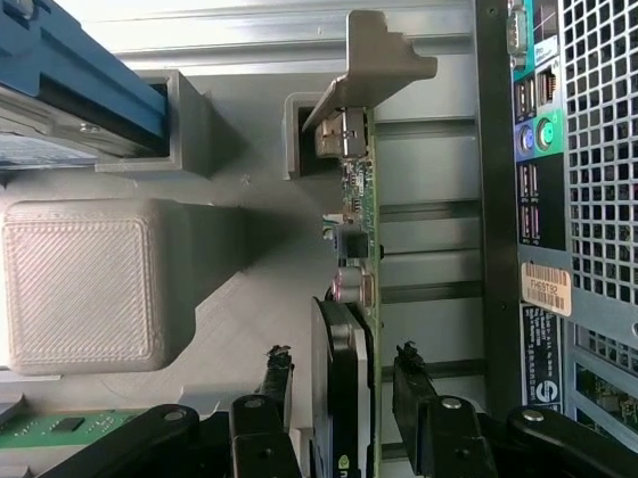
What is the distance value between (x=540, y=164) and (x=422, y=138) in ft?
0.187

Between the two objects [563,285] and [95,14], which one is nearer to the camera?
[563,285]

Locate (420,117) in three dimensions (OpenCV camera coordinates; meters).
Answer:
(0.049, -0.058, 0.213)

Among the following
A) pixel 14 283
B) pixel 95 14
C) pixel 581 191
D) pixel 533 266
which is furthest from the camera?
pixel 95 14

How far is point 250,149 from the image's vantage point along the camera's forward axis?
0.209 metres

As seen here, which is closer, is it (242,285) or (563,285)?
(563,285)

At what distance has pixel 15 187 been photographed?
205mm

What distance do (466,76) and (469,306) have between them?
0.365 feet

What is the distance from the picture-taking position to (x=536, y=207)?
183mm

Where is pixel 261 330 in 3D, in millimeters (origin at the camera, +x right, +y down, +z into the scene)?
(-27, 43, 214)

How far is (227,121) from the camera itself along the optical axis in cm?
20.8

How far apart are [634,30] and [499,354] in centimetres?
14.0

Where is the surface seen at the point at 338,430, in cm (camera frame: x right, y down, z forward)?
(0.6, 5.9, 13.9)

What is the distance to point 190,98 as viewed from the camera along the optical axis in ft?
0.591

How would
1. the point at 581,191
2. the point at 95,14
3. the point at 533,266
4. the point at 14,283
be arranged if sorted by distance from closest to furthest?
the point at 14,283 < the point at 581,191 < the point at 533,266 < the point at 95,14

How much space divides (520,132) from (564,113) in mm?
33

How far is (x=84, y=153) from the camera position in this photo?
15.9cm

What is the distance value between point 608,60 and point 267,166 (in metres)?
0.138

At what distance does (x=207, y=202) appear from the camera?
210 millimetres

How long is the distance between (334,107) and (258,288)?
0.111 m

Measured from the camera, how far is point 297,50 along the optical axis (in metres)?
0.211

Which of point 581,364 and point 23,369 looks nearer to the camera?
point 23,369

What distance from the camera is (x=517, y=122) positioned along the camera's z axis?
19.2cm
